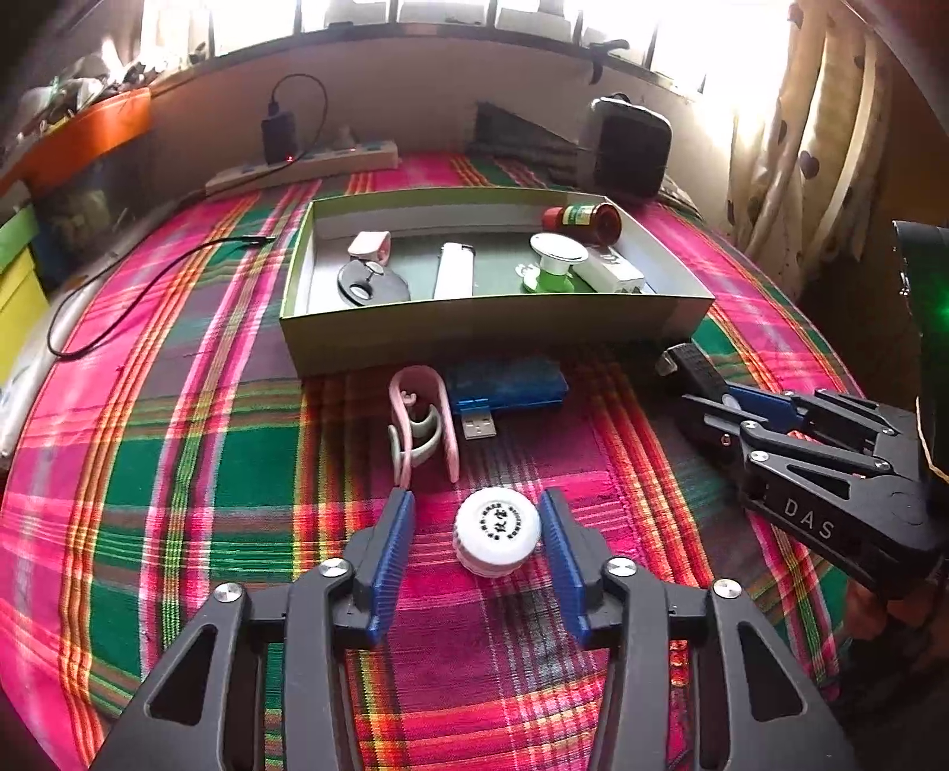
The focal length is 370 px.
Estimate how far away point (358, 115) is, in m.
0.382
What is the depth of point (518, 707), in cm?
8.5
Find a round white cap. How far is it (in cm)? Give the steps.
Position in the image: (497, 531)
Edges: (464, 566), (525, 496)
Size in the image = sqrt((525 - 464)^2 + (566 - 496)^2) = 93 px
True size: about 2.9 cm
Distance from the camera = focal length * true size / size in the image = 370 * 2.9 / 93 = 11.5 cm
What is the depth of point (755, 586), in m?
0.110
